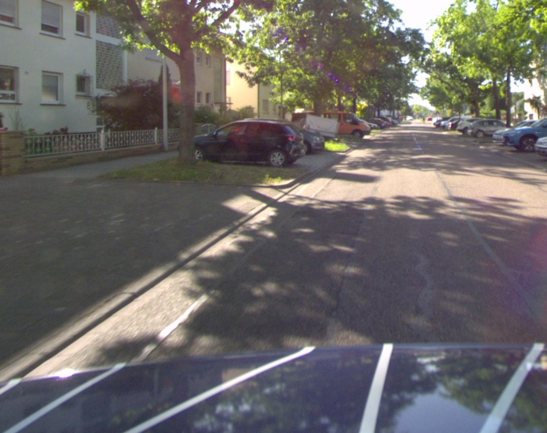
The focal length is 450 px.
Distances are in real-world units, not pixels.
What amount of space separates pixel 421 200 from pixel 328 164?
8024mm

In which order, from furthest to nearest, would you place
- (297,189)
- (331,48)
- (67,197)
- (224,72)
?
1. (224,72)
2. (331,48)
3. (297,189)
4. (67,197)

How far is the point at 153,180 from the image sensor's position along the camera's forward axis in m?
11.7

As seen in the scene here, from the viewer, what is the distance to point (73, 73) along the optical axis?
21.0 meters

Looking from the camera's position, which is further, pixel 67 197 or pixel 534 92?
pixel 534 92

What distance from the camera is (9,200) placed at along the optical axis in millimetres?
9973

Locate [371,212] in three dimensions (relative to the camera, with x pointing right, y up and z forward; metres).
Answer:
(1.82, 0.05, 8.05)

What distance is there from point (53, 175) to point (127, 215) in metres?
5.37

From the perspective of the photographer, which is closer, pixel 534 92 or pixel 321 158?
pixel 321 158

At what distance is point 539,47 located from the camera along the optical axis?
70.8 feet

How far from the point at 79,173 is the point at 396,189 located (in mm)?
8284

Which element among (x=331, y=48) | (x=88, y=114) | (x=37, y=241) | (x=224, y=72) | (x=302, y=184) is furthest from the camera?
(x=224, y=72)

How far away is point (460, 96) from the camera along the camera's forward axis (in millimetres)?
42953

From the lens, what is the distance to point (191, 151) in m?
13.2

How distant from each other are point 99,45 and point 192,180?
14.1 metres

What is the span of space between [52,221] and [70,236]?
113cm

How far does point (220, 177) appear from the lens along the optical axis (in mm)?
12225

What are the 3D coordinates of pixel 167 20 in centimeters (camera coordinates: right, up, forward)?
(-251, 477, 1117)

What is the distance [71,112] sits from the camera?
21.2m

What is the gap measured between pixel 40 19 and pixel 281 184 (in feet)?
44.6

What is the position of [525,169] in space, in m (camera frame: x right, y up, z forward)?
(8.37, 1.36, 13.41)

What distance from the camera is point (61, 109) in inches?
814
